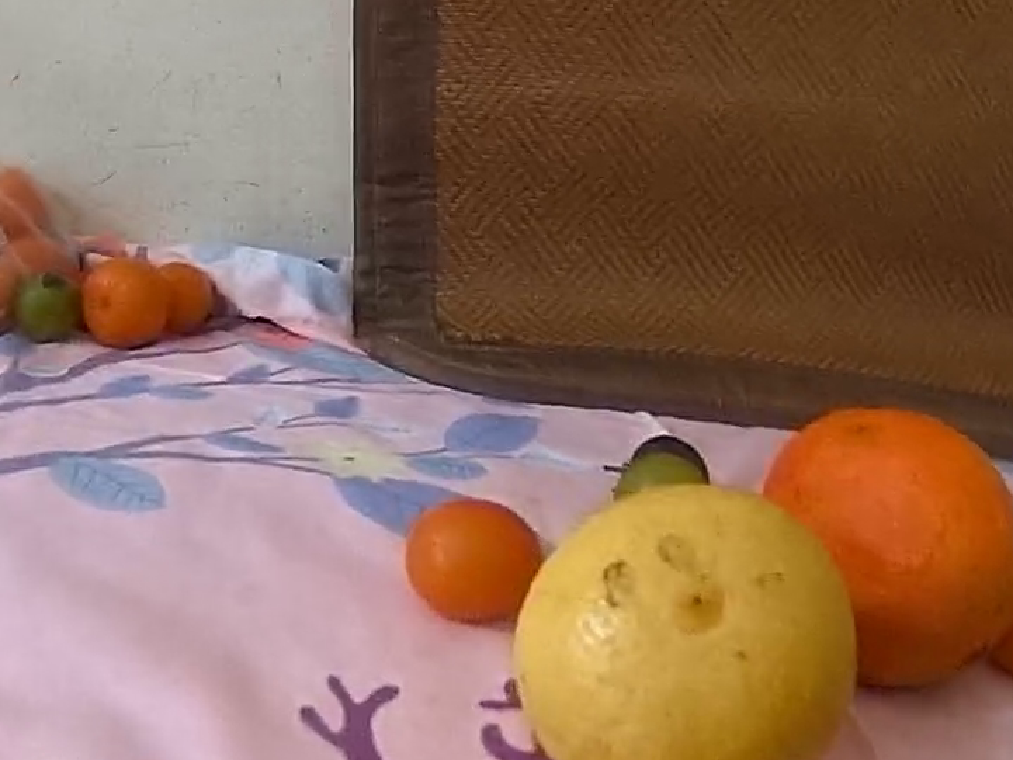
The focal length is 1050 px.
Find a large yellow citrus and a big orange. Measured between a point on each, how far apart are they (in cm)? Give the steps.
Large yellow citrus: pixel (682, 638), depth ≈ 16.9 cm
Big orange: pixel (923, 530), depth ≈ 21.5 cm
Gap in the image plane ≈ 7.1 cm
Depth gap = 21.5 − 16.9 = 4.6 cm
Distance = √(gap in the image plane² + depth gap²) = √(7.1² + 4.6²) = 8.5 cm
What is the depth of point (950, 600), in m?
0.213
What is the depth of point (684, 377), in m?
0.420
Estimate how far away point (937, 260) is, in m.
0.454
